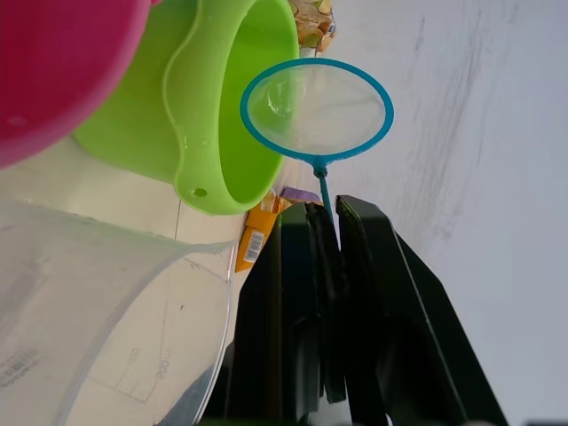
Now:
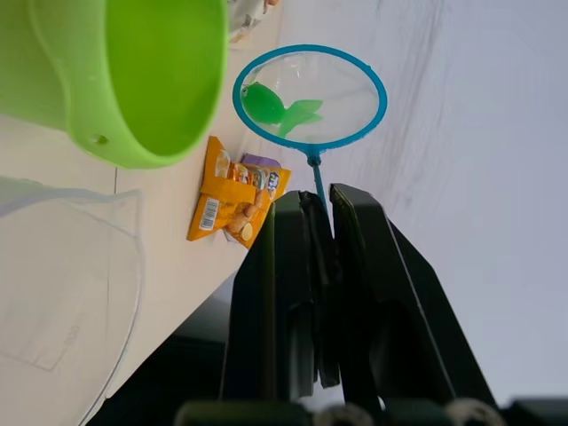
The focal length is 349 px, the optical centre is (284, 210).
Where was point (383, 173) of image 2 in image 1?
[421, 207]
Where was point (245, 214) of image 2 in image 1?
hidden
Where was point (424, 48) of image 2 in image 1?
[464, 84]
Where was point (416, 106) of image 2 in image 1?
[456, 140]
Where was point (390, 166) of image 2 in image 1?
[428, 200]
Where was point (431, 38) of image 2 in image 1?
[471, 74]
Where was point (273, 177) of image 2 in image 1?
hidden
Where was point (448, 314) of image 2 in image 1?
on the gripper
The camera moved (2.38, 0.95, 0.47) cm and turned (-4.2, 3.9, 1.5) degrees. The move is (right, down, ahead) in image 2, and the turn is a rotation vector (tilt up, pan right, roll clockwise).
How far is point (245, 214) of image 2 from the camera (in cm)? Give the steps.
Match in image 1: hidden, so can't triangulate
Depth ~ 47.9 cm
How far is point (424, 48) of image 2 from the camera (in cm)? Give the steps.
Match in image 1: (464, 84)
Lens distortion: small
With the camera's turn undone = (464, 84) rotated by (4.2, -3.9, -1.5) degrees = (436, 54)
Shift in x = 436 - 424 = 12 px
Pixels from centre = 436 - 284 = 152 px
Depth = (focal length * move right - pixels from centre * move ahead) / shift = (349 * 2.38 - 152 * 0.47) / 12 = (830.62 - 71.44) / 12 = 759.18 / 12 = 63.3 cm
